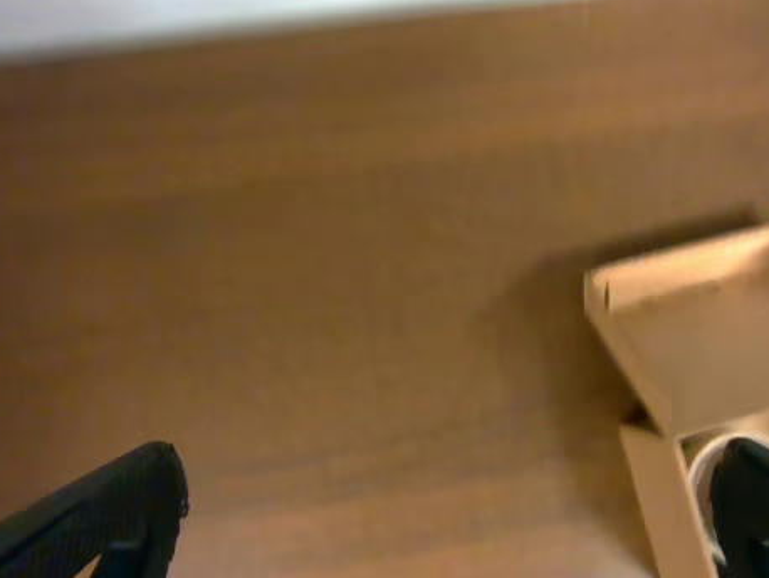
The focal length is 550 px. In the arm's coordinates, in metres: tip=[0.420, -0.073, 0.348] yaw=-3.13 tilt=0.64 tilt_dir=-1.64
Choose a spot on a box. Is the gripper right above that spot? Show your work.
Box: pixel (753, 326)
Going straight down, the gripper lands at: (432, 395)
Gap right in the picture ≈ 0.246 m
Gap up in the picture ≈ 0.055 m
Picture right, in the arm's axes = (cos(yaw), sin(yaw)) = (cos(-3.13), sin(-3.13)) = (-1.000, -0.012)
Picture up, in the arm's axes = (-sin(yaw), cos(yaw)) = (0.012, -1.000)
Move = gap right · picture right + gap up · picture up = 0.246 · (-1.000, -0.012) + 0.055 · (0.012, -1.000) = (-0.245, -0.058) m
New position = tip + move = (0.420, -0.073) + (-0.245, -0.058) = (0.175, -0.131) m
Distance to move = √((-0.245)² + (-0.058)²) = 0.252 m
Lined up (within 0.02 m)? 0.252 ≥ 0.02, so no
